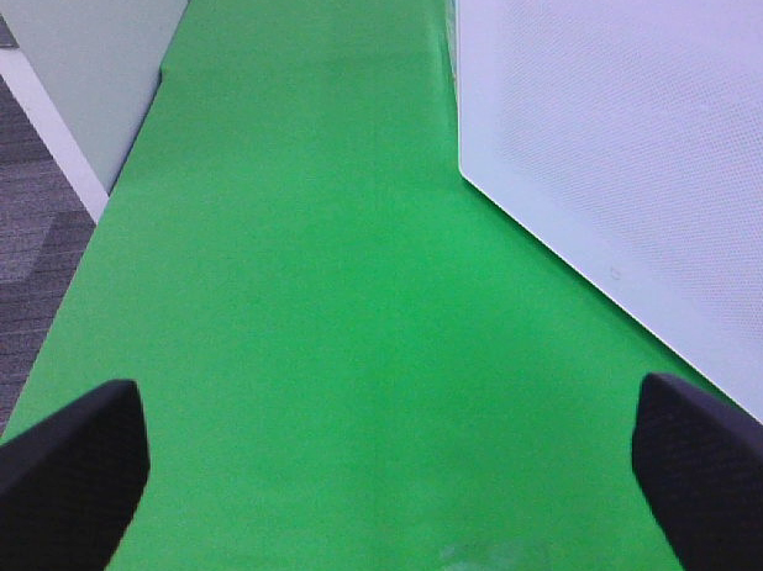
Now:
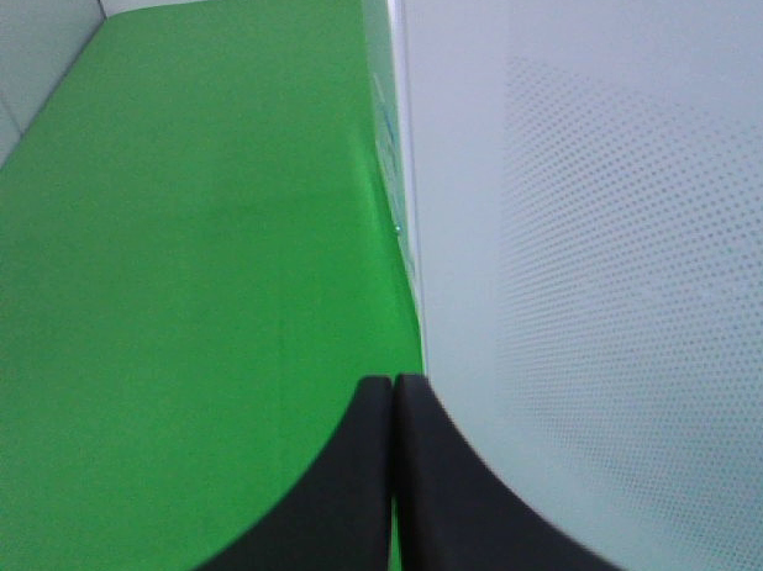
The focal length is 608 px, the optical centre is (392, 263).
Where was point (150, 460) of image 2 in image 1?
[295, 197]
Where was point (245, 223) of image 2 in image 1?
[347, 71]
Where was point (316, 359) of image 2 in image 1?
[395, 153]
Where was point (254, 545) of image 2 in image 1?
on the gripper
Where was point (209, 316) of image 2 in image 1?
[325, 127]
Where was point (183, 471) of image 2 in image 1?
[315, 203]
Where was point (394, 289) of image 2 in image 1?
[449, 117]
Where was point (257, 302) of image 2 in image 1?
[357, 120]
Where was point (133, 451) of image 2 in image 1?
[285, 192]
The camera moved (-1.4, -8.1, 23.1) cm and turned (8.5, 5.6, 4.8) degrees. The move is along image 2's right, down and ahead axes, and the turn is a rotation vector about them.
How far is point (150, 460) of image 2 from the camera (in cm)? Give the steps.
Same point in image 1: (295, 197)
Lens distortion: small
With the camera's turn undone = (295, 197) rotated by (-8.5, -5.6, -4.8) degrees = (232, 298)
Shift in y = 298 − 460 = -162 px
Pixels from centre = 298 − 263 = 35 px
Depth = (focal length × move down − pixels from centre × move ahead) / shift = (608 × (-8.1) − 35 × 23.1) / (-162) = (-4924.8 − 808.5) / (-162) = -5733.3 / (-162) = 35.4 cm
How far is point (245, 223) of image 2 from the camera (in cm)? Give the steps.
Same point in image 1: (347, 71)
Lens distortion: small
With the camera's turn undone = (347, 71) rotated by (-8.5, -5.6, -4.8) degrees = (277, 171)
Shift in y = 171 − 223 = -52 px
Pixels from centre = 171 − 263 = -92 px
Depth = (focal length × move down − pixels from centre × move ahead) / shift = (608 × (-8.1) − (-92) × 23.1) / (-52) = (-4924.8 − (-2125.2)) / (-52) = -2799.6 / (-52) = 53.8 cm
